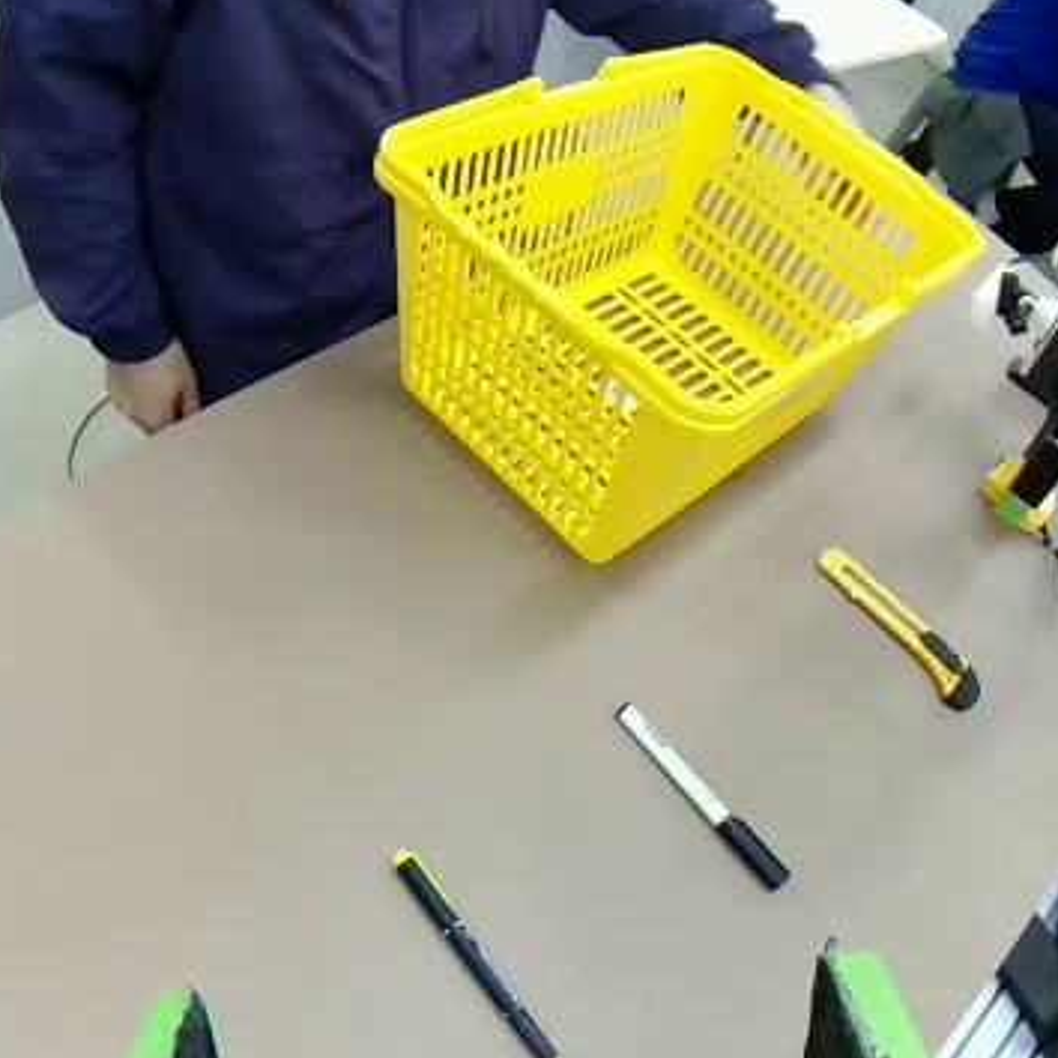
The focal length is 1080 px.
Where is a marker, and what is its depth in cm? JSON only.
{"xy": [733, 832], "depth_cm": 58.8}
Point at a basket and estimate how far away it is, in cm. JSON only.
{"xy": [656, 252], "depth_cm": 81.5}
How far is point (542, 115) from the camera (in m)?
0.61
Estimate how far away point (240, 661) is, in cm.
59.2
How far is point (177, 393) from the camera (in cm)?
86.4
